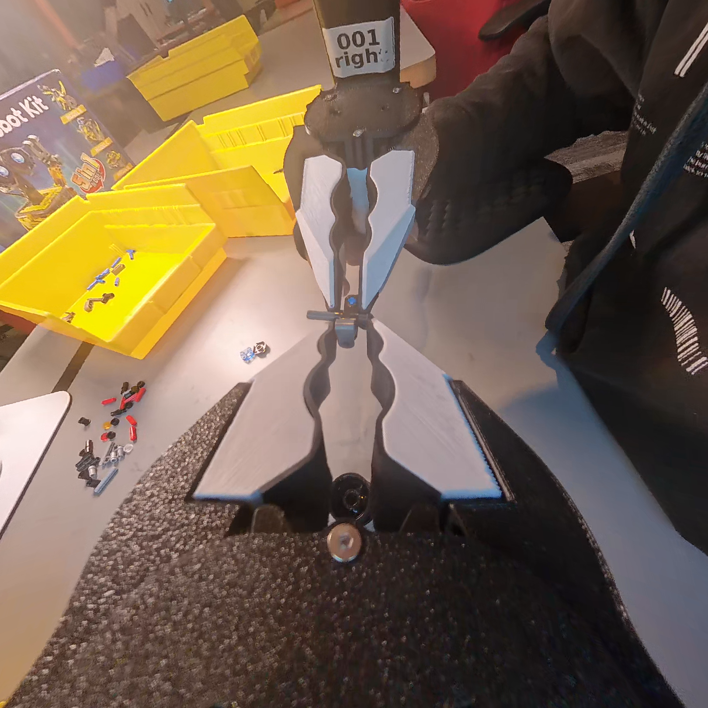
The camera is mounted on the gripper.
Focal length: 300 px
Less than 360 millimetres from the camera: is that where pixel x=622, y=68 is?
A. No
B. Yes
B
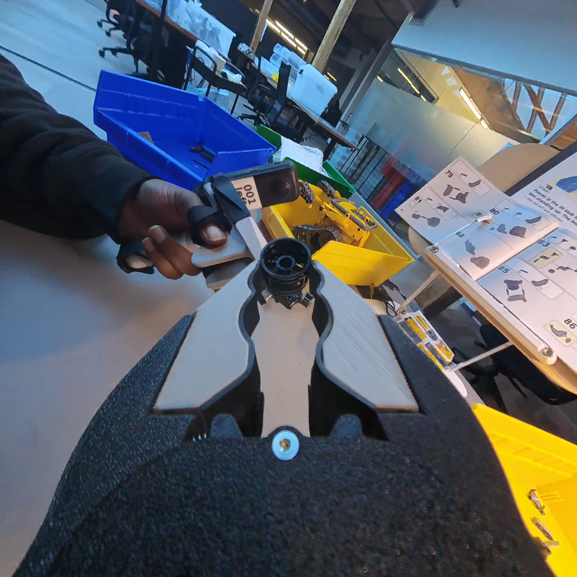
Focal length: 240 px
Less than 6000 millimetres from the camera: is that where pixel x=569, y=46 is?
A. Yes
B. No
A
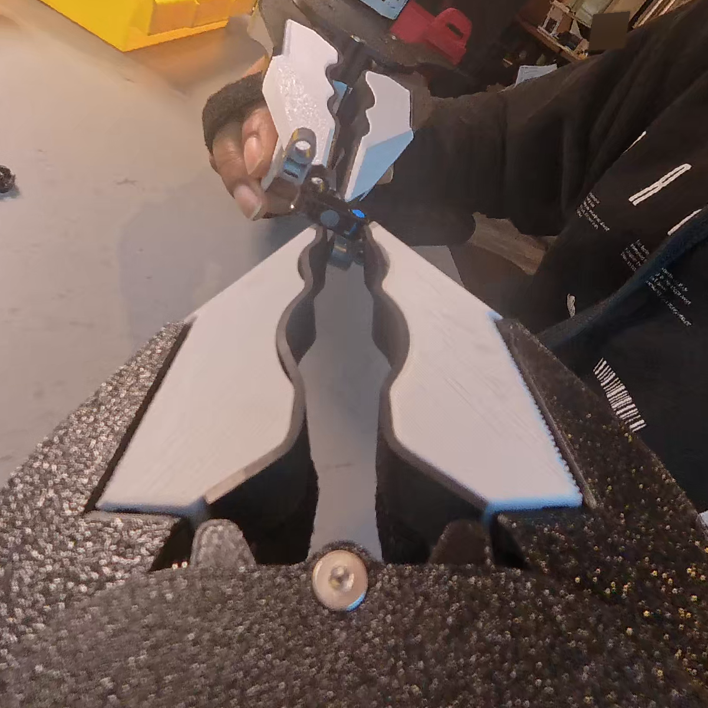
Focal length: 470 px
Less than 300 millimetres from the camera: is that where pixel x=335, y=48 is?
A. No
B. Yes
B
